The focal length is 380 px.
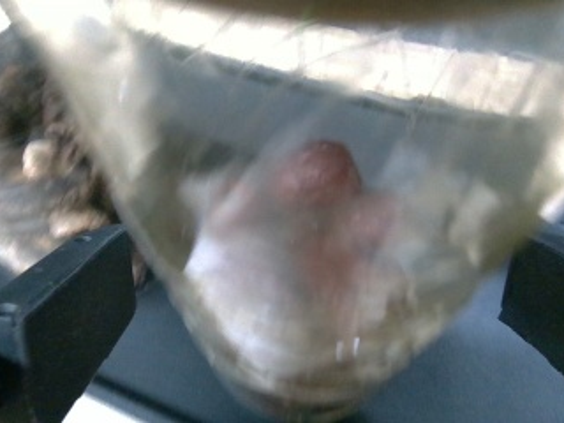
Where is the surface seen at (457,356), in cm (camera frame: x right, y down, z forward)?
(6.7, 5.6, 14.6)

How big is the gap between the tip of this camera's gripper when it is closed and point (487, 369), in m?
0.09

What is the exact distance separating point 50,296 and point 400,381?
12.4cm

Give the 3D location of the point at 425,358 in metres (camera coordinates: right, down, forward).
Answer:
(0.055, 0.056, 0.145)

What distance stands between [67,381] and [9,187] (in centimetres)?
6.7

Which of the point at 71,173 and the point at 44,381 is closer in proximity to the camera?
the point at 44,381

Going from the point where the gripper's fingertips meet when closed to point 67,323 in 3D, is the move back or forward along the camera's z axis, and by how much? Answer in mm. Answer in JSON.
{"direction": "back", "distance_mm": 48}

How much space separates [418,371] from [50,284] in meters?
0.13

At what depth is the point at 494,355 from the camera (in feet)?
0.48

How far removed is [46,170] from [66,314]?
60 millimetres

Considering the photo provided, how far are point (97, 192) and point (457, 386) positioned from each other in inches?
5.53

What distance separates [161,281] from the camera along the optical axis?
16.6 centimetres

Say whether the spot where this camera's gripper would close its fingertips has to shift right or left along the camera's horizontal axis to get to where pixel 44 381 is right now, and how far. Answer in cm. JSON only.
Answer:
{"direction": "left", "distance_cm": 4.6}

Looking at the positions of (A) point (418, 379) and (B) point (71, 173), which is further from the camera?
(A) point (418, 379)

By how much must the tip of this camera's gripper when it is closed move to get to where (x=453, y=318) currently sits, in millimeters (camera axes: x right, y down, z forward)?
(60, 34, 40)

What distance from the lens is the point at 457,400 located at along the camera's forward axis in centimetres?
13.7

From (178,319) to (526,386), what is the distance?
0.13 meters

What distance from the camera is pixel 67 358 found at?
65 mm

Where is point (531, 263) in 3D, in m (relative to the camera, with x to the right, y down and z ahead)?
(0.053, 0.011, 0.081)

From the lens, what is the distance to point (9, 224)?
0.366 ft

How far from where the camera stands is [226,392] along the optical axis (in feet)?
0.46

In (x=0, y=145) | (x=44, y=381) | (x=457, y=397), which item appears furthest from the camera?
(x=457, y=397)

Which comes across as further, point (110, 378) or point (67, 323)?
point (110, 378)

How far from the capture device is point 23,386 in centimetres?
5.6

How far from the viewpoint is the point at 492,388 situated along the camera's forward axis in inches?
5.50

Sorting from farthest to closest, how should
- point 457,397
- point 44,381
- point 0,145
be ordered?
1. point 457,397
2. point 0,145
3. point 44,381

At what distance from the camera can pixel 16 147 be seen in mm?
104
